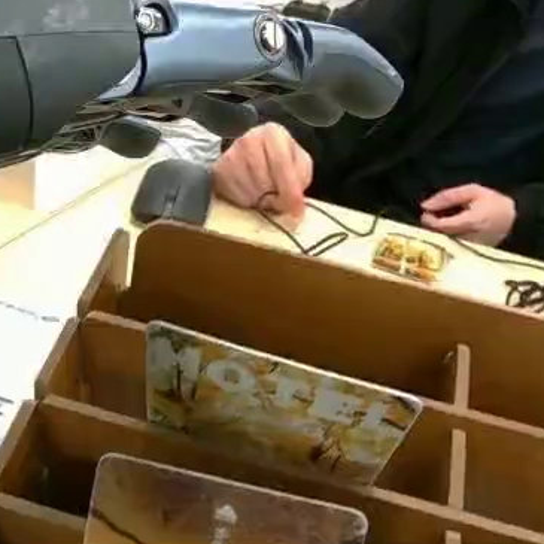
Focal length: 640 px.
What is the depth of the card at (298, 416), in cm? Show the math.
Real size ≈ 5.5 cm
Endpoints: (148, 372), (397, 446)
Apparent size = √((397 - 148)² + (446 - 372)²) = 260 px
Depth = focal length · real size / apparent size = 640 · 5.5 / 260 = 13.5 cm
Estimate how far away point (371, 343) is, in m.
0.18
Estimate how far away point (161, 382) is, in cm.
14.2
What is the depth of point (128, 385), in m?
0.17
